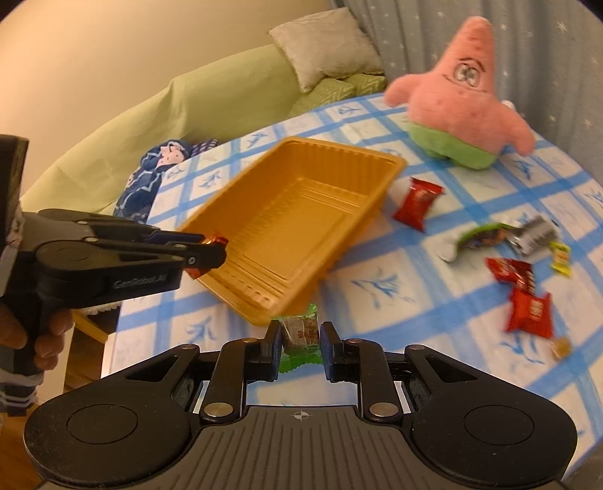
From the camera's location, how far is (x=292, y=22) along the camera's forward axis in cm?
100.0

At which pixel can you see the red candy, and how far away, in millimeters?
[213, 239], 216 millimeters

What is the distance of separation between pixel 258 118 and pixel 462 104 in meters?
1.204

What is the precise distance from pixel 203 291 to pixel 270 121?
1.209 metres

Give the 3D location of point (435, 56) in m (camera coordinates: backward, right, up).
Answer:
(-0.679, 0.453, 0.685)

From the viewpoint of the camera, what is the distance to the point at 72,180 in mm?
1311

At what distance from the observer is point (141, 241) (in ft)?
0.626

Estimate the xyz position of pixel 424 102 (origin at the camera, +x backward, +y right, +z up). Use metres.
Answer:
(-0.332, 0.178, 0.228)

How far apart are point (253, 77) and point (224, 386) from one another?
1447 mm

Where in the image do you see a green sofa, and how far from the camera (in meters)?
(189,113), 1.197 meters

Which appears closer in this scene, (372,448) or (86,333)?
(372,448)

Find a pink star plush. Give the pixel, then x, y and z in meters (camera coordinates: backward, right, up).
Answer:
(464,113), at (-0.293, 0.218, 0.197)

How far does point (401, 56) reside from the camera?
898mm

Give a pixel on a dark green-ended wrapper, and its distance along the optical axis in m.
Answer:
(479,238), 0.268 m

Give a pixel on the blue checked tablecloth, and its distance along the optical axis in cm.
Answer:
[415,294], 27.9 cm

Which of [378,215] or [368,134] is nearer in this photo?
[378,215]

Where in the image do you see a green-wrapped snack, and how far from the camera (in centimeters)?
(300, 334), 13.1 centimeters

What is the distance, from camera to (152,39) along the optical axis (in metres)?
1.003

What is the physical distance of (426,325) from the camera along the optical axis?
255mm

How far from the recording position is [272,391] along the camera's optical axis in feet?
0.838

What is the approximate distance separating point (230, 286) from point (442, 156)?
0.384 meters

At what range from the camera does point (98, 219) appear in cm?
17.2

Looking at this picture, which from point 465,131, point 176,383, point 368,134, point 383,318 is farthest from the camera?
point 368,134
